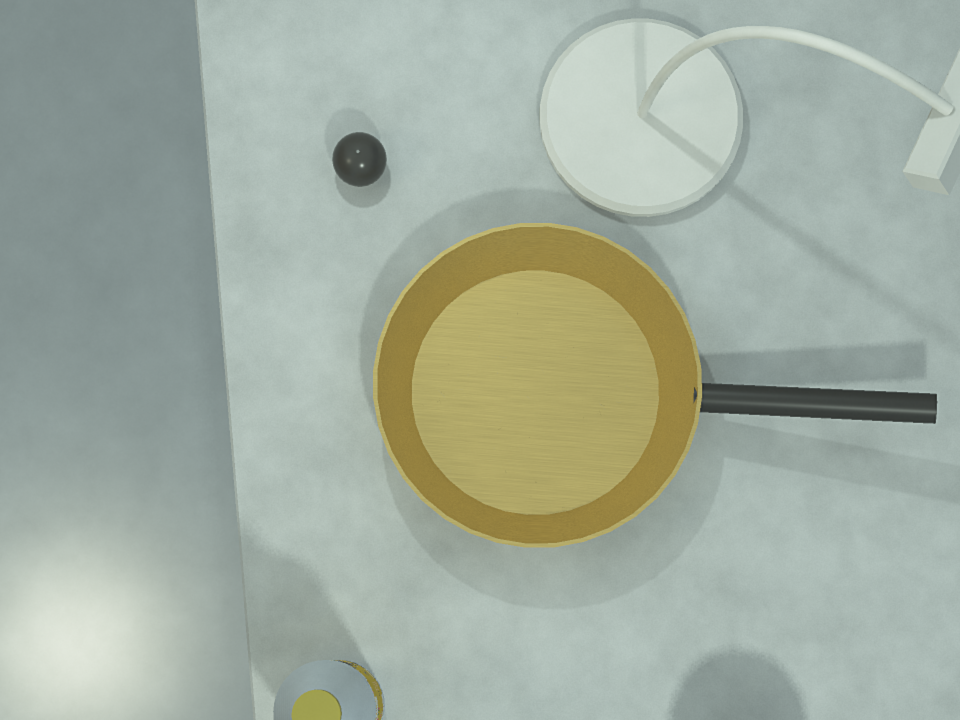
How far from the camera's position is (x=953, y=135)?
41.56 inches

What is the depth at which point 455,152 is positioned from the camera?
133.8 centimetres

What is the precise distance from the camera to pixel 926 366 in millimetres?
1313

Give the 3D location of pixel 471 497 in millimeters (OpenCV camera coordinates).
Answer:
(-6, 102, 1288)

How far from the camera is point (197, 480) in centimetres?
216.6

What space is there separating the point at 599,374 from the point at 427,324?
0.135 meters

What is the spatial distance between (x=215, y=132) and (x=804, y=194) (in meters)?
0.456

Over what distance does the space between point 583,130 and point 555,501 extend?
0.929 feet

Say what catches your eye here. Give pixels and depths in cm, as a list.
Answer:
- ball (359,159): 129.4 cm

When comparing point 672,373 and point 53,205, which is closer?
point 672,373

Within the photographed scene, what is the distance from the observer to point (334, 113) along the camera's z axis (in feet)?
4.405

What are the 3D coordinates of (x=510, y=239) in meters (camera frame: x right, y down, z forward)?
(0.023, -0.090, 1.290)

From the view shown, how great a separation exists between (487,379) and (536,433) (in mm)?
55

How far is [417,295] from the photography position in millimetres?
1283

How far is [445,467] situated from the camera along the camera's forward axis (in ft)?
4.240

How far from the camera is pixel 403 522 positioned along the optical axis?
1289 millimetres

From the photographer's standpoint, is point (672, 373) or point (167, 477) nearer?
point (672, 373)

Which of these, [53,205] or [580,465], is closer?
[580,465]
